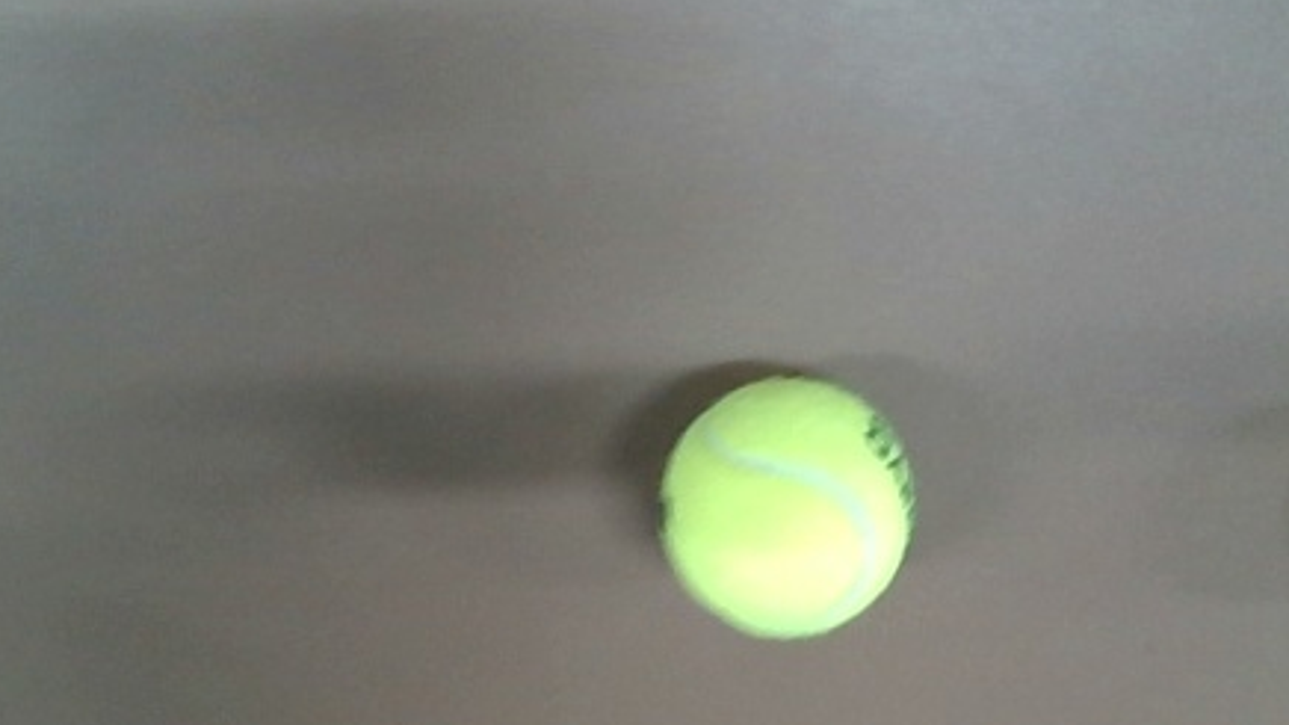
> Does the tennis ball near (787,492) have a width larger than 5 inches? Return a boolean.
false
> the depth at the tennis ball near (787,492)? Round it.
The z-distance from the camera to the tennis ball near (787,492) is 11 inches.
